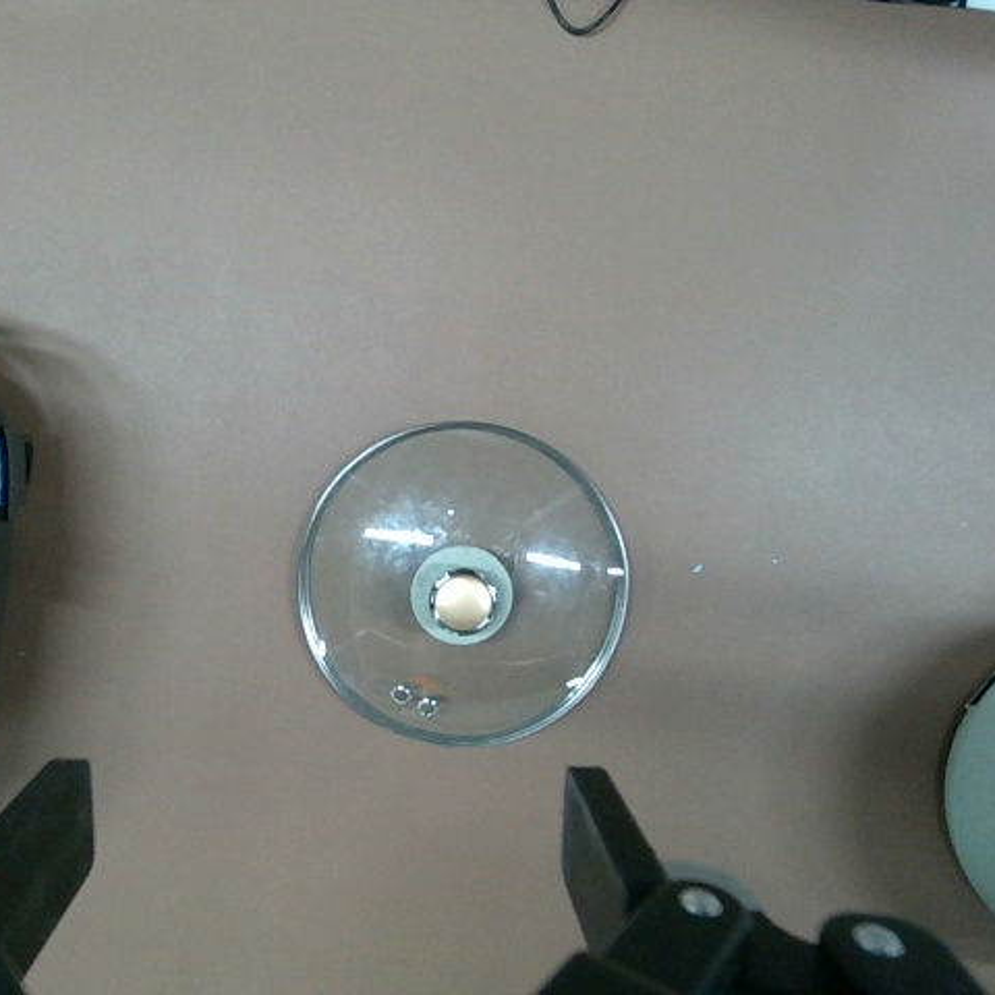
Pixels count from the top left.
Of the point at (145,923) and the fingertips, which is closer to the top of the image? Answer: The fingertips are closer to the top edge than the point at (145,923).
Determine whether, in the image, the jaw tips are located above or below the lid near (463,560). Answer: The jaw tips appear below the lid near (463,560) in the image.
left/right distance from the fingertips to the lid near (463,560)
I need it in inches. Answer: 2.6 in to the right, more or less.
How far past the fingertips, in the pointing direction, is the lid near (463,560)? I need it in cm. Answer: Close to 39.1 cm.
